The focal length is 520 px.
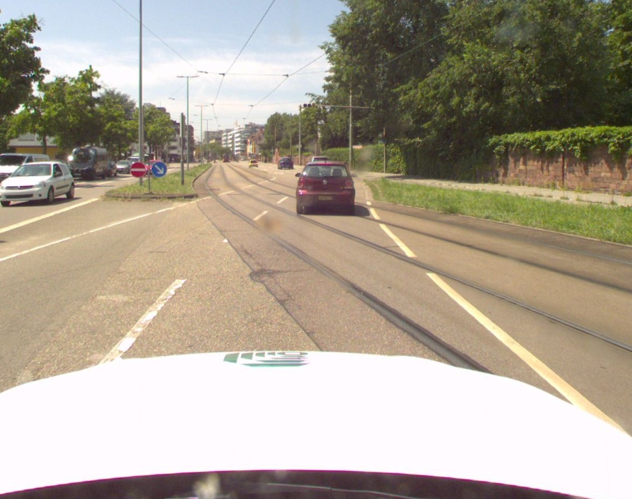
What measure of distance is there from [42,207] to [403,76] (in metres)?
26.1

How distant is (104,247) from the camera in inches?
336

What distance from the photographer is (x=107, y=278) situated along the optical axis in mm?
6422

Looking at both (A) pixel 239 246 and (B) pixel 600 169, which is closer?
(A) pixel 239 246

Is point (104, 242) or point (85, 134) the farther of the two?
point (85, 134)

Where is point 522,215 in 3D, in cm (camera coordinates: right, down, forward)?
(466, -85, 1254)

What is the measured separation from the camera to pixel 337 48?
1377 inches

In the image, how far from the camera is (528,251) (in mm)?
8852

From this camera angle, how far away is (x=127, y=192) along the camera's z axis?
63.7ft

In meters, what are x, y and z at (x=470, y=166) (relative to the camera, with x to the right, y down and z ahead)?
(8.44, -4.67, 29.71)

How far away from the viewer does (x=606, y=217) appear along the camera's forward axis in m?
11.6

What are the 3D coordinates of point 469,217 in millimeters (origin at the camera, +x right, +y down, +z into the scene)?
(3560, -827, 12863)

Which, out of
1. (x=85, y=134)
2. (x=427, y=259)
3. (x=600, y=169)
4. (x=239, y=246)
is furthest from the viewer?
(x=85, y=134)

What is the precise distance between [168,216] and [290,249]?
5.78 meters

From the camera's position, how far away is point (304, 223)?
1224 centimetres

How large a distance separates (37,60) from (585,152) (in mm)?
28178

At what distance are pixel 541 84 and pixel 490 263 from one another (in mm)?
23589

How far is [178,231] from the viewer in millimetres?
10623

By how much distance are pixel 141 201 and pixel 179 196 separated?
156 centimetres

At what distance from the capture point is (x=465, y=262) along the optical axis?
25.6 feet

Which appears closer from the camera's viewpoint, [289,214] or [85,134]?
[289,214]

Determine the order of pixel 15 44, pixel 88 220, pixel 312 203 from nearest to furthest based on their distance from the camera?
pixel 88 220 → pixel 312 203 → pixel 15 44

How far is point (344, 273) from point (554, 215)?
706 centimetres
